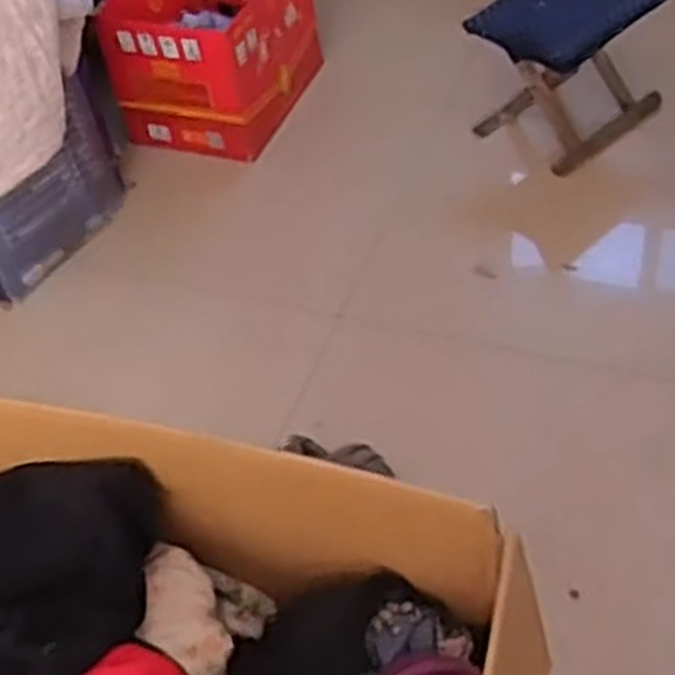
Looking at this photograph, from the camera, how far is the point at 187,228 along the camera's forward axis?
5.633 feet

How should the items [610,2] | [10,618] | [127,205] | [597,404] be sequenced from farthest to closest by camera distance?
[127,205]
[610,2]
[597,404]
[10,618]

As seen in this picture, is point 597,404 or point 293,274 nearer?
point 597,404

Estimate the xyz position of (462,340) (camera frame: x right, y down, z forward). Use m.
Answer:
(0.188, 0.004, 1.485)

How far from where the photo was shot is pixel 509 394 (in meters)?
1.408

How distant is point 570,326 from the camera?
1467 mm

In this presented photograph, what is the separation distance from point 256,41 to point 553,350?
0.723 m

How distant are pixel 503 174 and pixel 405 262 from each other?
25.8 centimetres

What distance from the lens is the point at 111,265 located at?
65.54 inches

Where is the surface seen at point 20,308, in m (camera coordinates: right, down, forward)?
(-0.494, -0.049, 1.606)

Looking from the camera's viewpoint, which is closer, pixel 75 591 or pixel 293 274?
pixel 75 591

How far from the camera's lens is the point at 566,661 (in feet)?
3.611

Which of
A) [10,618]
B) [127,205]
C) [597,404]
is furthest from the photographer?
[127,205]

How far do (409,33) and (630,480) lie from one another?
110.5 centimetres

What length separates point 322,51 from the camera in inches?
75.92

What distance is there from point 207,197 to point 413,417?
1.969 ft

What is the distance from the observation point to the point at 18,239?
1.547m

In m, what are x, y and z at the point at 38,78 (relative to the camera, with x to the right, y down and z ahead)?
(-0.418, -0.364, 1.411)

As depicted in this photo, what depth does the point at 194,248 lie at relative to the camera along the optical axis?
1704 millimetres

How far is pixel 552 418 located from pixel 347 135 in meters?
0.686

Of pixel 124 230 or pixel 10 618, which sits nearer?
pixel 10 618

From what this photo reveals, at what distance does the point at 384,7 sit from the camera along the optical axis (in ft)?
6.824

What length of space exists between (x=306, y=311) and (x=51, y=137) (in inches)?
18.25
